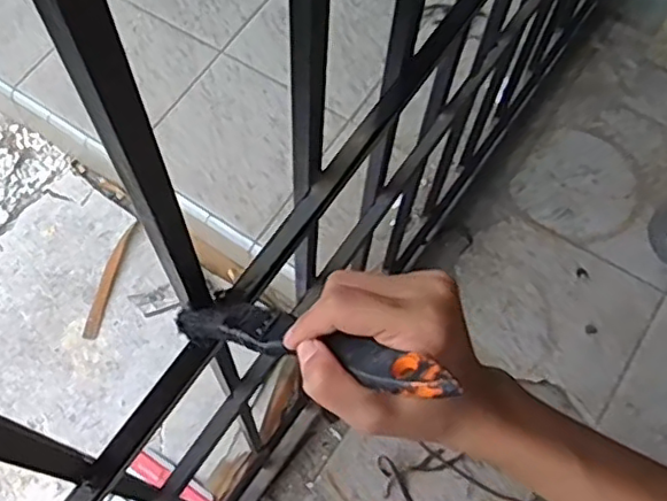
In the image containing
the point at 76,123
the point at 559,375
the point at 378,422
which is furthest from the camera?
the point at 76,123

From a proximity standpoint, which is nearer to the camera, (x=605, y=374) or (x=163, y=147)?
(x=605, y=374)

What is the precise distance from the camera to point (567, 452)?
0.342m

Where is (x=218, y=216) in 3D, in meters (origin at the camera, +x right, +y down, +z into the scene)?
(-0.202, -0.059, 1.159)

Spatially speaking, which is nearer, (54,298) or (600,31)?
(54,298)

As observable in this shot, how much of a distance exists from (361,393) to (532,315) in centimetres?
87.5

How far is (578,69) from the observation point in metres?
1.318

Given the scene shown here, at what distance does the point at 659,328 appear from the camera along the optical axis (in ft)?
3.681

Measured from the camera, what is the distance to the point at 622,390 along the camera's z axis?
108.4cm

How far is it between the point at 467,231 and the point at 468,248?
3.1 centimetres

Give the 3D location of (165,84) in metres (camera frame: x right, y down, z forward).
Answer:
(-0.320, -0.315, 1.249)

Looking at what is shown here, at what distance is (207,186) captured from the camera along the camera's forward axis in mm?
1178

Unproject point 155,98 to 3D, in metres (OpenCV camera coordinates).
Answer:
(-0.334, -0.284, 1.227)

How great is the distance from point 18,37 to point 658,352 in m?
1.253

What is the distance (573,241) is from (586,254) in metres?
0.027

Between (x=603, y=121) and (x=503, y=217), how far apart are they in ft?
0.864

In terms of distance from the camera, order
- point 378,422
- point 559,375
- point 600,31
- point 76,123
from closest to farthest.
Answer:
1. point 378,422
2. point 559,375
3. point 76,123
4. point 600,31

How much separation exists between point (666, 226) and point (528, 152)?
24.2 cm

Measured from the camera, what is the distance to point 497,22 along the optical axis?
723 mm

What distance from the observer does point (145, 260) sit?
3.989ft

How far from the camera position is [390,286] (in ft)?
1.026

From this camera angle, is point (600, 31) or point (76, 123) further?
point (600, 31)

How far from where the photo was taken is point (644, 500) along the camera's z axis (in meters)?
0.346
